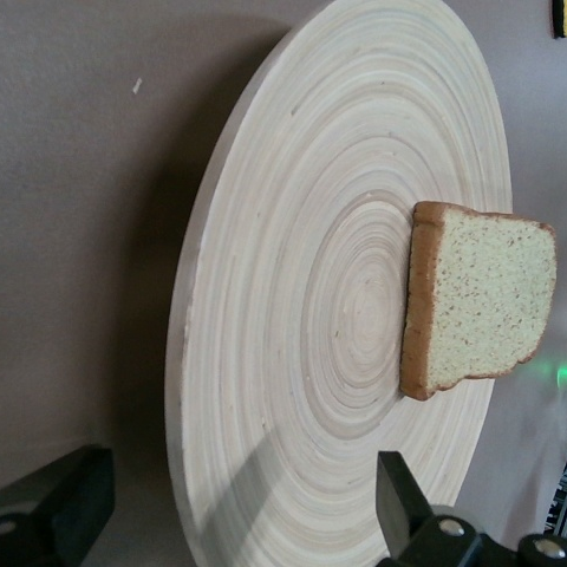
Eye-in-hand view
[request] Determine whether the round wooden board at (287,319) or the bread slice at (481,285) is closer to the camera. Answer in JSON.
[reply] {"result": "round wooden board"}
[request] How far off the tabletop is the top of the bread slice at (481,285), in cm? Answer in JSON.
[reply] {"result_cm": 6.4}
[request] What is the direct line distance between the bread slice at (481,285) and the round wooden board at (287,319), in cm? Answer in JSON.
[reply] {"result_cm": 15.8}
